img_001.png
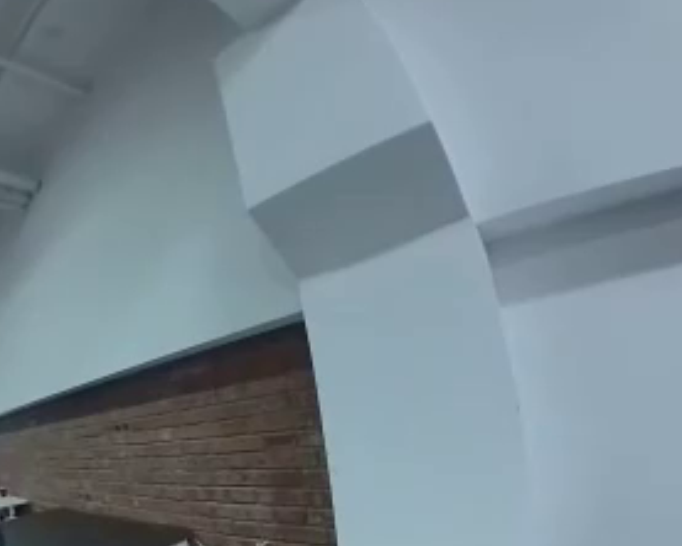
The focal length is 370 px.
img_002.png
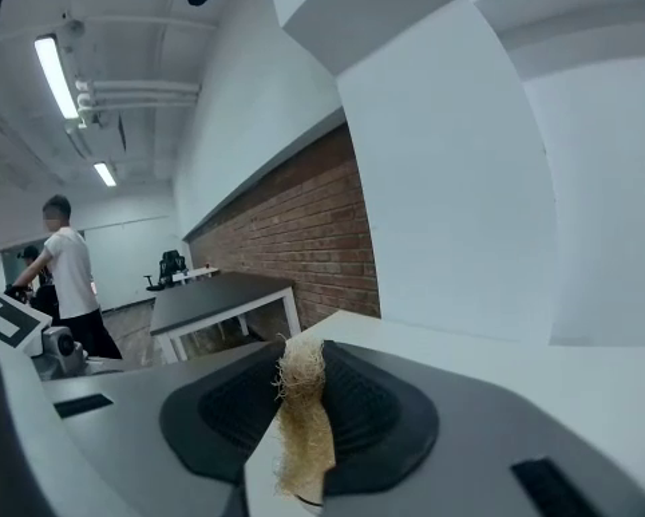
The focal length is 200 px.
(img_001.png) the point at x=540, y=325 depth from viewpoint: 32.2 inches.
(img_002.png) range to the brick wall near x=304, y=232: 39.4 inches.
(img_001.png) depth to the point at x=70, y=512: 50.2 inches.
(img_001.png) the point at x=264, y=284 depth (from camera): 38.5 inches.
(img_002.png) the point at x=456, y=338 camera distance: 15.4 inches.
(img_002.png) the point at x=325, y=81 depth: 20.4 inches.
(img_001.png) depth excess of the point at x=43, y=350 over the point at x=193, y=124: 8.8 inches.
